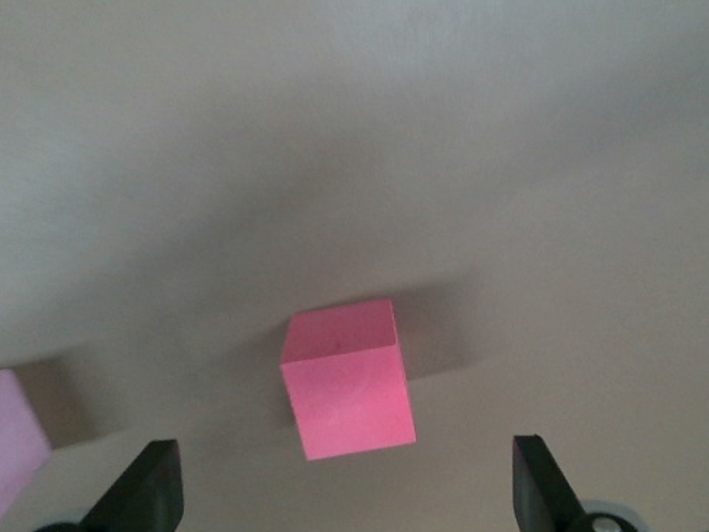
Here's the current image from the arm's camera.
* **depth at the spot at pixel (388,411) (centimetres):** 28.9
* **depth of the spot at pixel (139,276) (centimetres):** 32.9
* **the spot at pixel (451,131) depth (from camera) (centimetres):** 29.5
* **depth reading for the spot at pixel (476,321) (centimetres):** 33.7
* **the spot at pixel (636,85) depth (centimetres):** 28.2
* **true distance the spot at pixel (451,131) to the spot at pixel (139,276) (centimetres):** 19.3
* **camera depth of the spot at pixel (0,99) (centimetres):** 29.2
* **measured depth of the spot at pixel (75,56) (centimetres):** 28.3
